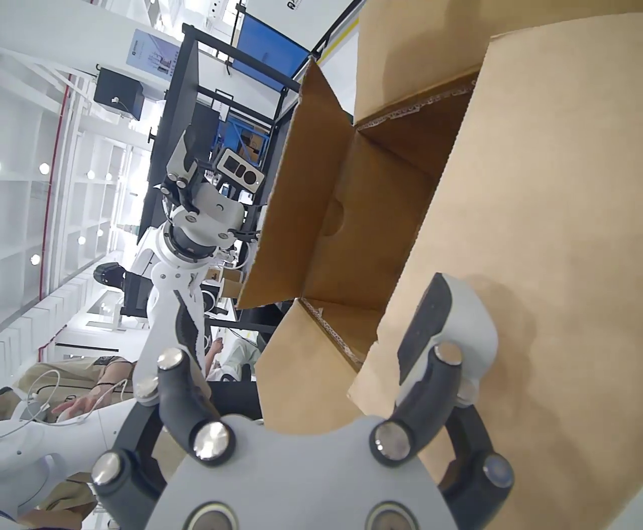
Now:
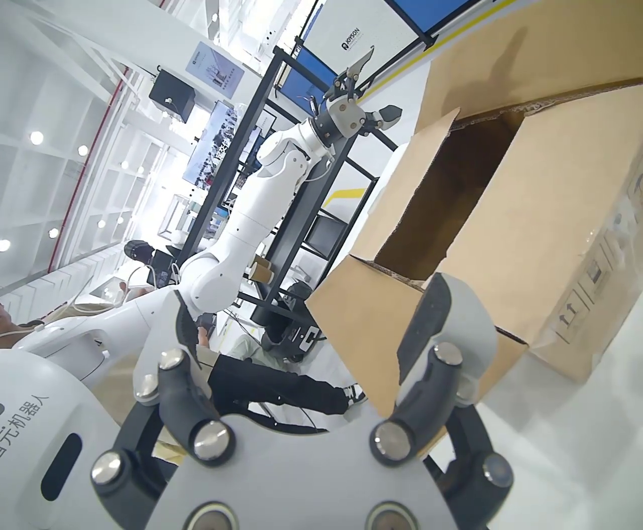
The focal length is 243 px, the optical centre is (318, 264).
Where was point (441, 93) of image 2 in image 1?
[379, 56]
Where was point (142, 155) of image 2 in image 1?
[106, 160]
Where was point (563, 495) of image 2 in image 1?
out of view
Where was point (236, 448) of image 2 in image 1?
on the gripper
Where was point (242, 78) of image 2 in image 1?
hidden
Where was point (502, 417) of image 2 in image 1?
hidden
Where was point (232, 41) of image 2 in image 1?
[176, 20]
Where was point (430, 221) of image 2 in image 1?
[397, 231]
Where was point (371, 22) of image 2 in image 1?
out of view
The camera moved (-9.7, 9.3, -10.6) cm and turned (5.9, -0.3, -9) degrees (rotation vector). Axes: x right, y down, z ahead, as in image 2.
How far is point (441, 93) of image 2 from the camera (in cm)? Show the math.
Match in image 1: (379, 56)
Lens distortion: too large to triangulate
Depth by eye ≈ 35.2 cm
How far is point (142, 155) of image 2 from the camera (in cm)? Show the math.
Match in image 1: (106, 160)
Lens distortion: too large to triangulate
Depth by eye ≈ 429.8 cm
